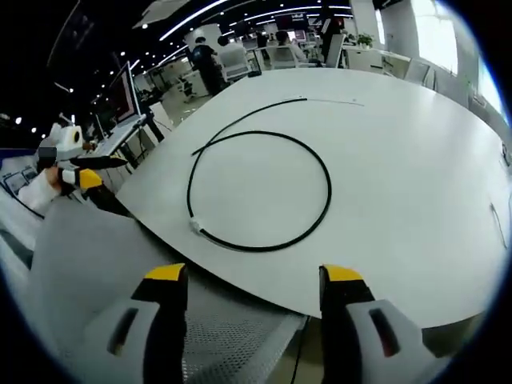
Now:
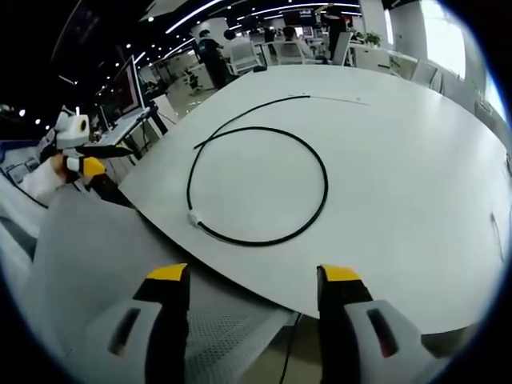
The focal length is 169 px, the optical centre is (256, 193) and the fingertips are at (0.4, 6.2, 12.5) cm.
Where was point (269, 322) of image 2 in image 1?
[281, 329]
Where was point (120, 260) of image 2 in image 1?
[120, 270]
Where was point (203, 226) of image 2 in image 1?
[205, 233]
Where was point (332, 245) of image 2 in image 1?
[337, 247]
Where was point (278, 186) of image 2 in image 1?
[281, 190]
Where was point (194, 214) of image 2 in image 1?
[196, 221]
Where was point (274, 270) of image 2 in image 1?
[279, 275]
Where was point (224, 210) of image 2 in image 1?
[226, 216]
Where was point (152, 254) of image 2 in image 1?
[151, 261]
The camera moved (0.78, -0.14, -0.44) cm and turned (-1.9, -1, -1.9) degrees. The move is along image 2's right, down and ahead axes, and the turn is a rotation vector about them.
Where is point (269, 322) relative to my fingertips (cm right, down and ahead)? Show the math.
In image 1: (281, 329)
Lens distortion: noticeable, but triangulation still works here
Corrected for the turn = (281, 329) rotated by (1.9, 1, 1.9) degrees = (279, 321)
Parallax in x = 279 - 269 = 10 px
Pixels from centre = 279 - 256 = 23 px
Depth = (focal length * move right - pixels from centre * move ahead) / parallax = (169 * 0.78 - 23 * (-0.44)) / 10 = (131.82 - (-10.12)) / 10 = 141.94 / 10 = 14.2 cm
Right of the camera ≈ 1.4 cm
Down from the camera ≈ 14.0 cm
From the fingertips = (right, down, depth) - fingertips = (1.4, 14.0, 14.2) - (0.4, 6.2, 12.5) = (1.0, 7.8, 1.7) cm
Would the fingertips close on that exact spot? no
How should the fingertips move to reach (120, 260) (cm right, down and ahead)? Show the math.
In image 1: (120, 270)
Lens distortion: too large to triangulate
Depth ≈ 18.0 cm
Right of the camera ≈ -20.9 cm
Down from the camera ≈ 10.4 cm
From the fingertips = (right, down, depth) - fingertips = (-20.9, 10.4, 18.0) - (0.4, 6.2, 12.5) = (-21.3, 4.2, 5.5) cm
Would the fingertips close on that exact spot? no
